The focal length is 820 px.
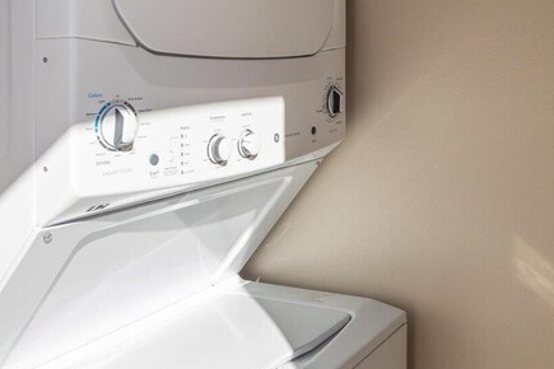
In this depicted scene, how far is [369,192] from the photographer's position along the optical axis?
236cm

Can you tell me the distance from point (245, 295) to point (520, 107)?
929 mm

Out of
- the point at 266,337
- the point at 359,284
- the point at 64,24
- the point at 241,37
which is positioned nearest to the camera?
the point at 64,24

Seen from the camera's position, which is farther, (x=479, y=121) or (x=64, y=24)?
(x=479, y=121)

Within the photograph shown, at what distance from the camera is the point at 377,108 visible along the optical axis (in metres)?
2.33

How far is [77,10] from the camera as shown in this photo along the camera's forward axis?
1277mm

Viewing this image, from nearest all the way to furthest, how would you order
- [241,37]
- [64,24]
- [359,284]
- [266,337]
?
[64,24] → [241,37] → [266,337] → [359,284]

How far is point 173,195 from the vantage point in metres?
1.64

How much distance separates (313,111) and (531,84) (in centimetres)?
61

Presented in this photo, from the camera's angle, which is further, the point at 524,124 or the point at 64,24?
the point at 524,124

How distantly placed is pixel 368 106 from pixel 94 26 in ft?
3.83

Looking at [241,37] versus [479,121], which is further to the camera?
[479,121]

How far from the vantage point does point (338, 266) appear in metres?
2.43

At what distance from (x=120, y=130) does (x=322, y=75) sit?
80cm

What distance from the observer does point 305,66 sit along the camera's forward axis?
1.94 m

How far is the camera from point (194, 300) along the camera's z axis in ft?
7.42

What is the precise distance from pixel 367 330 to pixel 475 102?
0.68m

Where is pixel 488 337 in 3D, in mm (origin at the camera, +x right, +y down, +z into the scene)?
(588, 427, 2264)

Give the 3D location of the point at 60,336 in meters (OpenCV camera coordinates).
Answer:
(-0.46, 0.32, 1.76)

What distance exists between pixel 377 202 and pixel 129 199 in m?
1.07

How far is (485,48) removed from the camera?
7.14 ft

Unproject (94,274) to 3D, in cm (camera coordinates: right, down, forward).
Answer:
(-37, 18, 169)

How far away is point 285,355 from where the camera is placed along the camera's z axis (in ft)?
6.21
